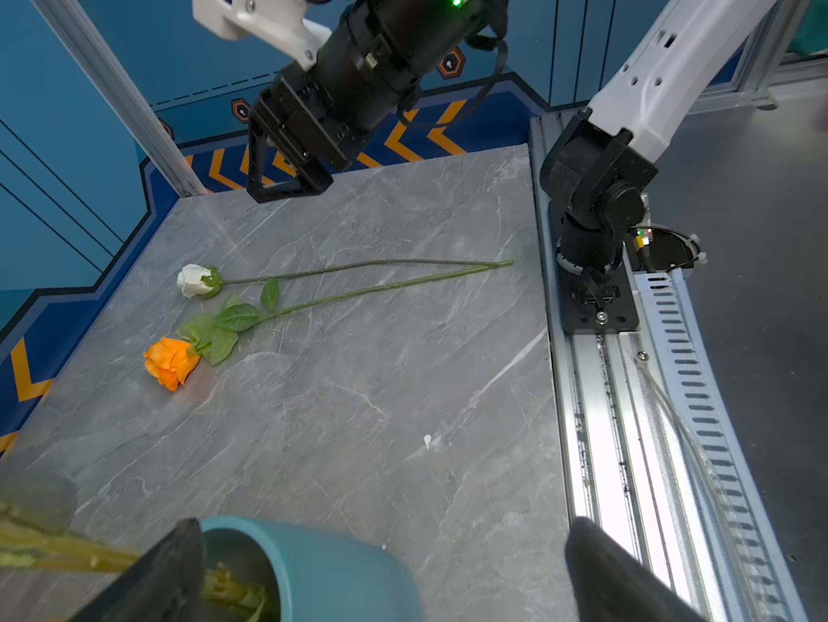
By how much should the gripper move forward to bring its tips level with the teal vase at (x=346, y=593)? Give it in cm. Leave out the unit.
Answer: 3.7
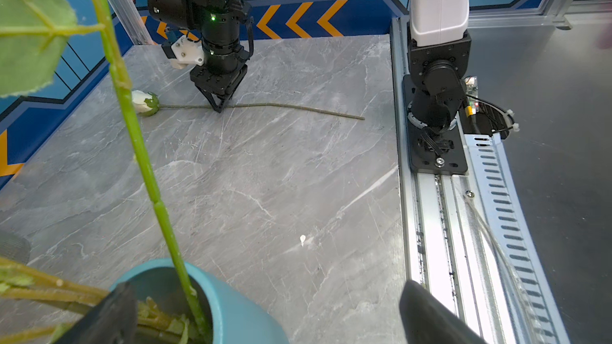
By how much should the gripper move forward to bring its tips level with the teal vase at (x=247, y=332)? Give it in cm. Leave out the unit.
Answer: 2.7
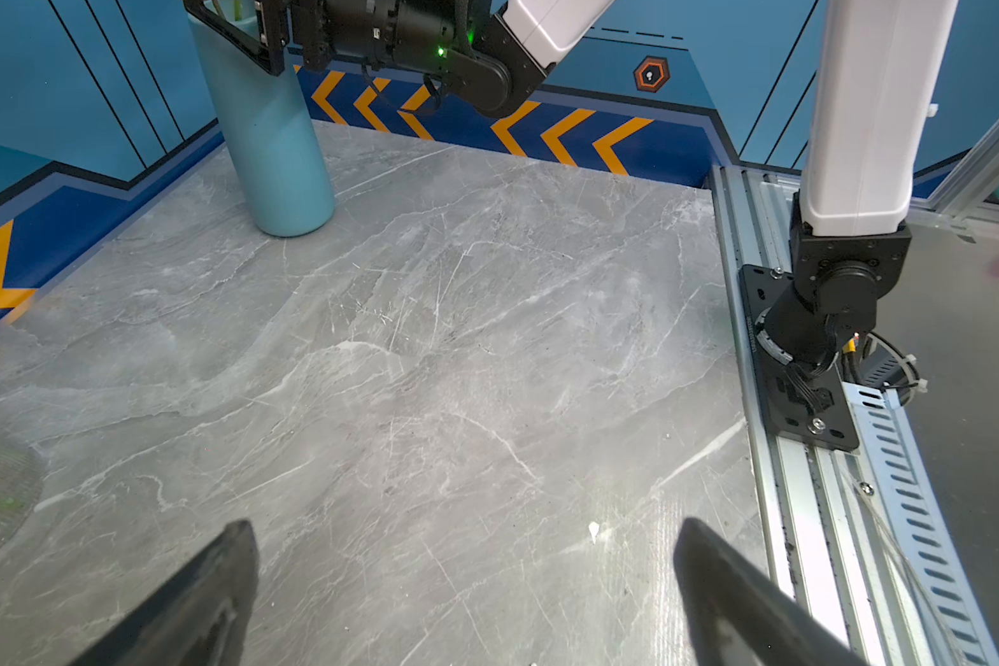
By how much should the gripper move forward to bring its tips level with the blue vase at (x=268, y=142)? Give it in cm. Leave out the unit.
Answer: 39.9
